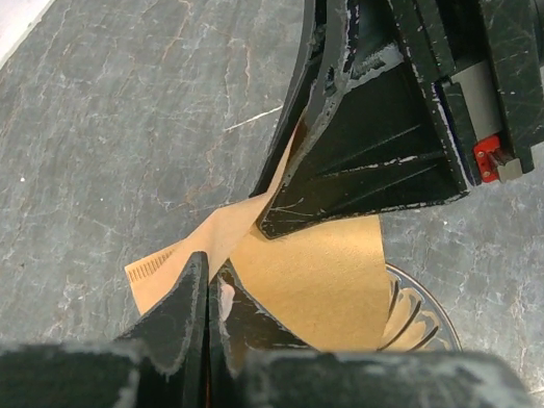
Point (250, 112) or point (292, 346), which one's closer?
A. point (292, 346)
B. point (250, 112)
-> A
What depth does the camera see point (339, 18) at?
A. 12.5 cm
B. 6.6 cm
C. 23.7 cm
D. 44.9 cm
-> A
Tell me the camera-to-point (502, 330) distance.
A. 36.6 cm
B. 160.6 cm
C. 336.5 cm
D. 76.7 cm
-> A
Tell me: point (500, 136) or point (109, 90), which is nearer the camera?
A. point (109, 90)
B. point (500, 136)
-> B
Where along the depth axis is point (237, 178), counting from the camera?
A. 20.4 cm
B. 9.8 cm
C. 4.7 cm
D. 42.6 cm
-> D
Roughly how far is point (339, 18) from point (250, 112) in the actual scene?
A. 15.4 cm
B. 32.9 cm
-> B
